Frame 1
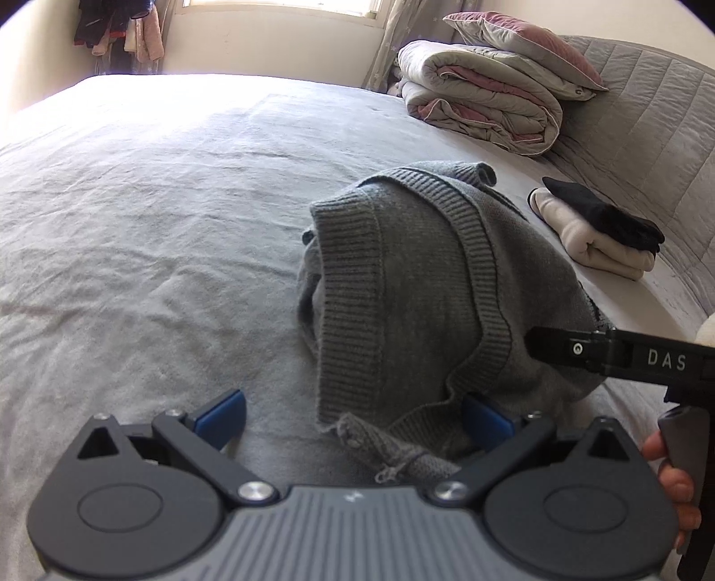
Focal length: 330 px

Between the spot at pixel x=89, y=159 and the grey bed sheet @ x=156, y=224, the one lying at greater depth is the spot at pixel x=89, y=159.
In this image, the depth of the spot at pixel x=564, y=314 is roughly 0.15 metres.
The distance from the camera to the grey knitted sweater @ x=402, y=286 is 0.13 metres.
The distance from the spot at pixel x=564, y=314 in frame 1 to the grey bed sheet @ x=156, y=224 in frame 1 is 0.28 metres.
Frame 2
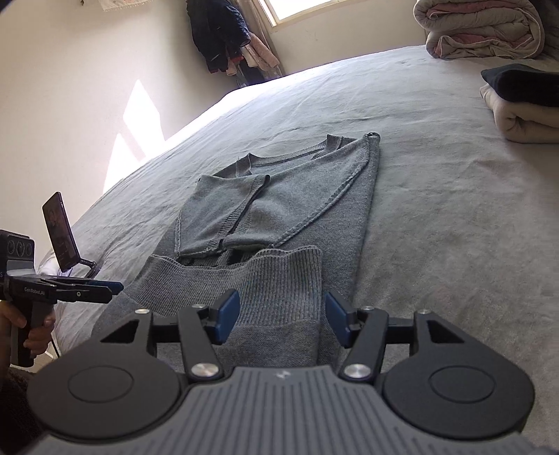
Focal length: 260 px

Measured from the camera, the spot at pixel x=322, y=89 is 0.72 metres away.
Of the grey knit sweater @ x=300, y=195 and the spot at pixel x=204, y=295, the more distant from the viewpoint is the grey knit sweater @ x=300, y=195.
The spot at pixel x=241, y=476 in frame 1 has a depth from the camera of 0.07 metres.
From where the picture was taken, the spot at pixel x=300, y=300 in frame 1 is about 0.18 metres away.
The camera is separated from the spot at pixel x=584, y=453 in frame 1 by 0.07 metres.
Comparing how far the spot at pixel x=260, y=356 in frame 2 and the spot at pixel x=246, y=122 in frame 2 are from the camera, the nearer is the spot at pixel x=260, y=356 in frame 2.
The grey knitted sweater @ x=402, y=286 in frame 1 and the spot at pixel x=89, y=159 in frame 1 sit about 0.43 metres from each other.
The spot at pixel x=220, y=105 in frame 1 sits 0.55 metres from the camera.
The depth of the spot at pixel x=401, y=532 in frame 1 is 0.05 metres.
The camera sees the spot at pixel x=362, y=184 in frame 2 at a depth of 0.26 metres.
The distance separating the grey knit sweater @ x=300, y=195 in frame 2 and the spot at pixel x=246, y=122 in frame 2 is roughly 0.58 metres.
